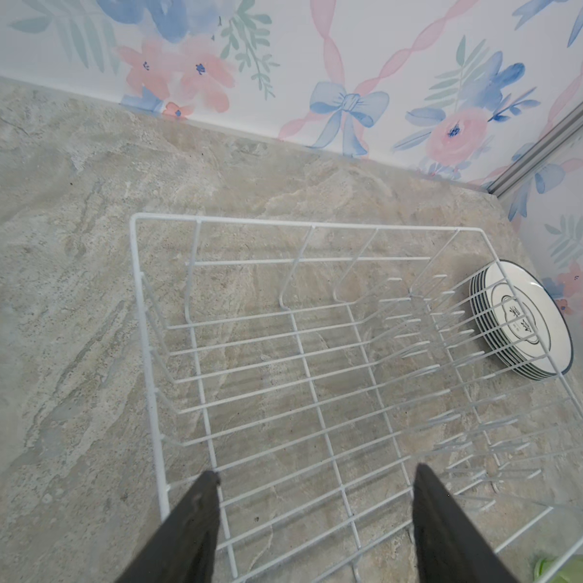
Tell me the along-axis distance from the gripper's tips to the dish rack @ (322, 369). 25.0cm.
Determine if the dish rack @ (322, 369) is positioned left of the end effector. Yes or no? No.
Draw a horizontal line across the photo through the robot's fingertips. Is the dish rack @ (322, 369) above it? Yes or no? Yes.
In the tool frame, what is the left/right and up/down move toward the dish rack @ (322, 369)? Right 1.8cm; down 15.6cm.
